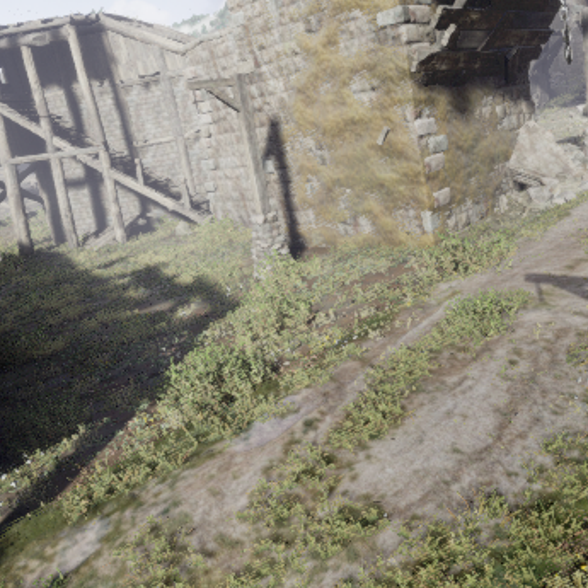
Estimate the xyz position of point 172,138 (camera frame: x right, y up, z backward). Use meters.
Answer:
(-5.61, 7.46, -26.30)

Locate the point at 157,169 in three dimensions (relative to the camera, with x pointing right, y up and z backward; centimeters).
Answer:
(-642, 614, -2711)

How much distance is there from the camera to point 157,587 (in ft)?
17.9

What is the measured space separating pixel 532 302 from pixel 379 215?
18.4 feet

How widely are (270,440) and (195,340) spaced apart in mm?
5142

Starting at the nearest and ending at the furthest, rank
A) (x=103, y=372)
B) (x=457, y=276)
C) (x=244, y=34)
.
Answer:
1. (x=457, y=276)
2. (x=103, y=372)
3. (x=244, y=34)

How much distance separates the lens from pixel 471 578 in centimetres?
439

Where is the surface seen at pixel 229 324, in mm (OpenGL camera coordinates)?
(-1330, -590, -12529)

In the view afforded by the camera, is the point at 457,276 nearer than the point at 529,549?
No

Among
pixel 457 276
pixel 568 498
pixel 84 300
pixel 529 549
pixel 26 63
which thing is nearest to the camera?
pixel 529 549

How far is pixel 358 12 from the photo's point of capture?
11.6 meters

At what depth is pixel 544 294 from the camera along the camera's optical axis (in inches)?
341

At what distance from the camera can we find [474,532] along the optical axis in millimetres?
4865

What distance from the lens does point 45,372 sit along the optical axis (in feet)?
39.5

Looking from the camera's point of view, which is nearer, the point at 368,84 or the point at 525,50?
the point at 368,84

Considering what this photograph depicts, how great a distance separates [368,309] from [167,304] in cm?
681

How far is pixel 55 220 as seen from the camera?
29.3 m

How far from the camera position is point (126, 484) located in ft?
23.4

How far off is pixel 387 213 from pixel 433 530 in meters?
9.20

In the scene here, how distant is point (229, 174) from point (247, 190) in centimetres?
112

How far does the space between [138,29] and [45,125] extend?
597 centimetres

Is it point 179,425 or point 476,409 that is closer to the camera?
point 476,409

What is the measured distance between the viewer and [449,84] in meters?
12.3
